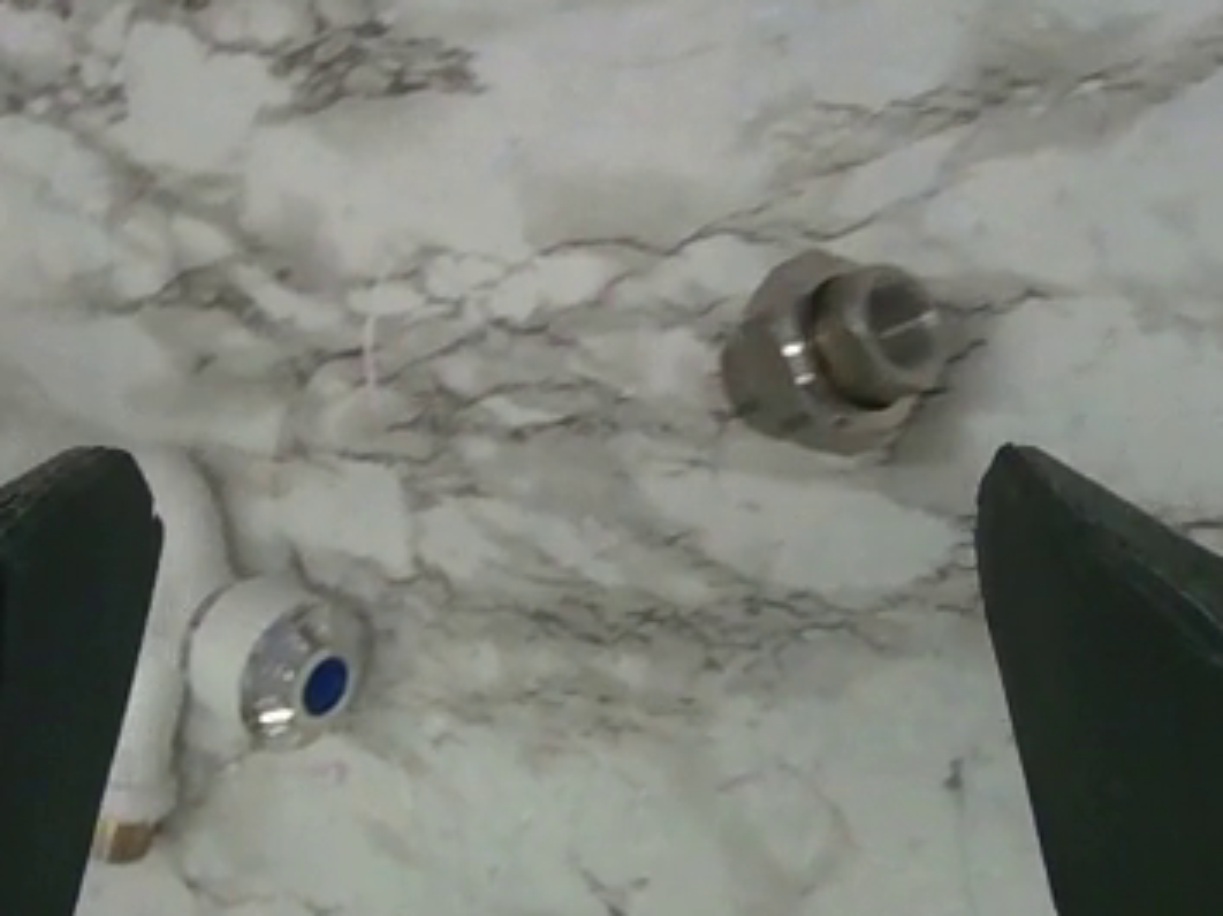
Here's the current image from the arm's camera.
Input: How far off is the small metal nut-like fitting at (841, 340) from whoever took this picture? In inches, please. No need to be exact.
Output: Close to 12 in.
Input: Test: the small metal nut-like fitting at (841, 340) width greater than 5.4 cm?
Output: No.
